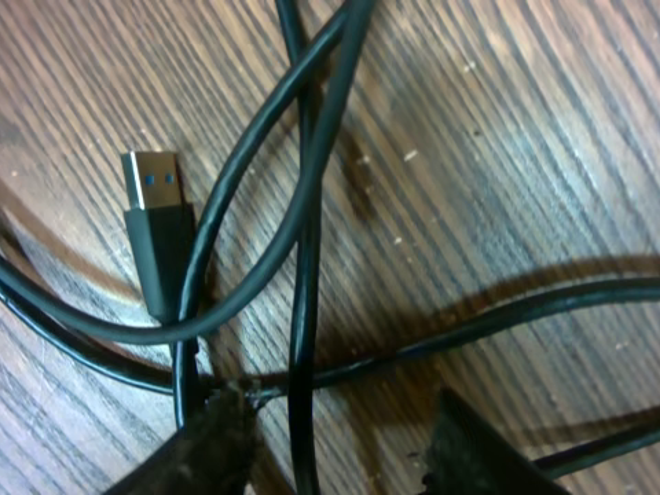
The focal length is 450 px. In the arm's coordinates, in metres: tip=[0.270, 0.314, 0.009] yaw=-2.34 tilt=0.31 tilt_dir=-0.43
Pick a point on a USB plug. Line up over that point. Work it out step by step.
USB plug: at (157, 227)
Going straight down, the gripper lands at: (354, 379)
Error right in the picture: about -0.045 m
Error up in the picture: about 0.037 m
Picture right, in the arm's axes = (cos(yaw), sin(yaw)) = (cos(-2.34), sin(-2.34)) = (-0.696, -0.718)
Picture up, in the arm's axes = (-sin(yaw), cos(yaw)) = (0.718, -0.696)
Move = error right * picture right + error up * picture up = -0.045 * (-0.696, -0.718) + 0.037 * (0.718, -0.696) = (0.058, 0.007) m
Target = tip + move = (0.270, 0.314) + (0.058, 0.007) = (0.328, 0.321) m
Length of the move = sqrt(0.058^2 + 0.007^2) = 0.058 m
Lined up before the move (within 0.02 m)? 0.058 >= 0.02, so no
